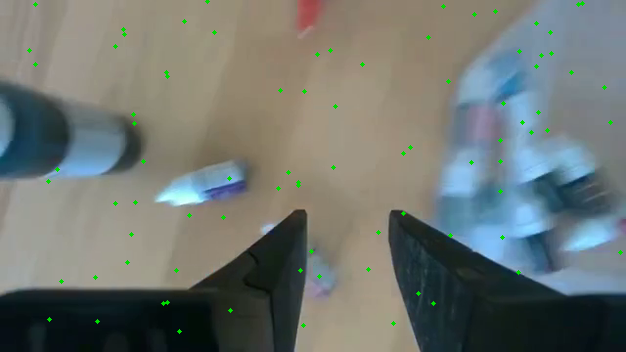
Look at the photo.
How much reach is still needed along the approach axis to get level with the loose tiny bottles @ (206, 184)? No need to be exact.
5 cm
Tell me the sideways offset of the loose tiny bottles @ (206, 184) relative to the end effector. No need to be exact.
6 cm to the left
